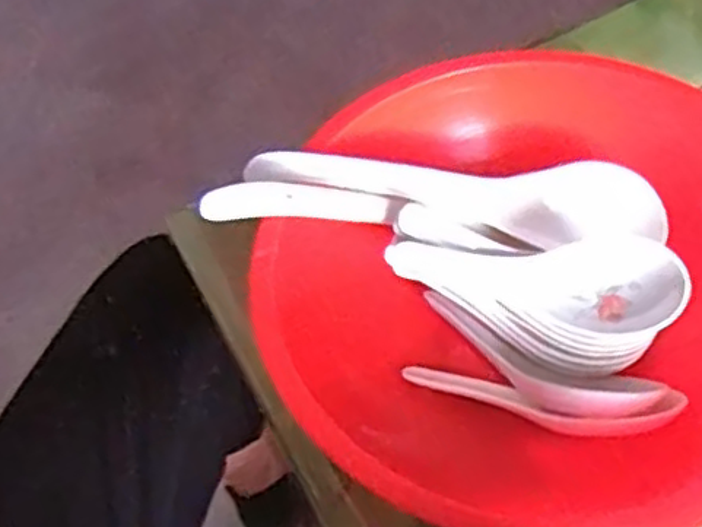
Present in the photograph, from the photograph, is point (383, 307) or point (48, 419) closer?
point (383, 307)

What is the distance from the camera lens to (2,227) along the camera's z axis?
5.395ft

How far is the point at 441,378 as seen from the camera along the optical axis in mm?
415

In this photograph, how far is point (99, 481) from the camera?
51.3 cm

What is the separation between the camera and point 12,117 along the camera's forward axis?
160.3cm

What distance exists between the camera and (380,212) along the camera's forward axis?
406 millimetres

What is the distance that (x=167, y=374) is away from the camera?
20.99 inches

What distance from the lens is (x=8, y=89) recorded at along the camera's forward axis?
5.212ft

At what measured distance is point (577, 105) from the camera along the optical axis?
442 mm

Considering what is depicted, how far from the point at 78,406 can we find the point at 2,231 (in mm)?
1227

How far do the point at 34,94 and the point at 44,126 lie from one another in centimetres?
6.1

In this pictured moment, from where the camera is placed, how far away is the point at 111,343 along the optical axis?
54.6 cm

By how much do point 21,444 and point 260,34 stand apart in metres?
1.115

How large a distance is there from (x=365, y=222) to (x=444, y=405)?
0.308 feet

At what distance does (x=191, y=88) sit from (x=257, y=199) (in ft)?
4.004

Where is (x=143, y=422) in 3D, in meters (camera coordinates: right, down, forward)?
(-0.122, 0.093, 0.523)

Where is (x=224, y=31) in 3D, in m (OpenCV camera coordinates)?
(-0.225, -0.414, 1.519)

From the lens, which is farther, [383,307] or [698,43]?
[698,43]

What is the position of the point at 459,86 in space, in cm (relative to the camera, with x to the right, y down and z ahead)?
(5.7, -9.4, 44.9)

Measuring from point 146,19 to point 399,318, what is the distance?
1.246 meters
